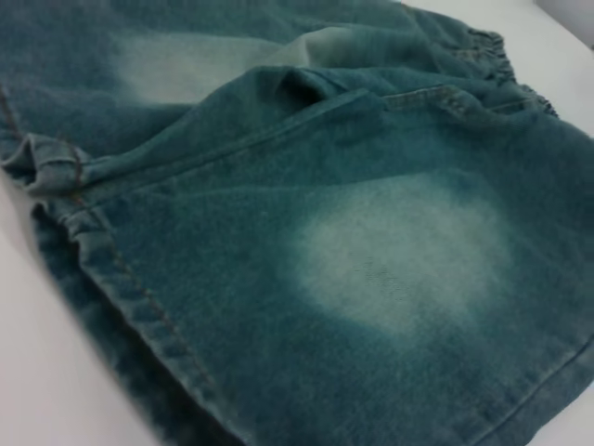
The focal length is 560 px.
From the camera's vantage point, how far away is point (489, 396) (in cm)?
25.7

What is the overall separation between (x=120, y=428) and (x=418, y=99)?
301 mm

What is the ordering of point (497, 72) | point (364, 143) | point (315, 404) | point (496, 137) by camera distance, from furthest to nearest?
point (497, 72), point (496, 137), point (364, 143), point (315, 404)

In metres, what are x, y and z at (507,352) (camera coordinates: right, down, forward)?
(0.107, 0.062, 0.282)

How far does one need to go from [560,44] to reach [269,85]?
59.5 cm

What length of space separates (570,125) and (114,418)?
39.0 cm

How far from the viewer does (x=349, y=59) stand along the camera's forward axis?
15.62 inches

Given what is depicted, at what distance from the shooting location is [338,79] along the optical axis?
0.34 m

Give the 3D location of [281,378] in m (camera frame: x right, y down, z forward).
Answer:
(-0.004, 0.058, 0.215)

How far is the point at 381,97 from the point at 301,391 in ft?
0.73

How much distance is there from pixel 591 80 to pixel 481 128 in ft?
1.22

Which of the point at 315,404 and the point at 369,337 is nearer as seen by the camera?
the point at 315,404

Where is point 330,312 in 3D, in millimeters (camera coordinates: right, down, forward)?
(17, 38, 248)

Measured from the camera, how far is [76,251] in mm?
213

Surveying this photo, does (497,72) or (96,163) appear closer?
(96,163)

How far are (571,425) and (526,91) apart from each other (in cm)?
30.8

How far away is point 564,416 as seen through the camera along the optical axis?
0.905 ft

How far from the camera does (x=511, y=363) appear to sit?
278 millimetres

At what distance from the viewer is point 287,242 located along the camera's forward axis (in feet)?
0.87

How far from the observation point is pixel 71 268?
0.688 feet

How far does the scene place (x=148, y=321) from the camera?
207 millimetres

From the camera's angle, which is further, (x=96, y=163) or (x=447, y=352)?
(x=447, y=352)

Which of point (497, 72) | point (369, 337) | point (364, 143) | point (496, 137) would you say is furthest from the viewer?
point (497, 72)
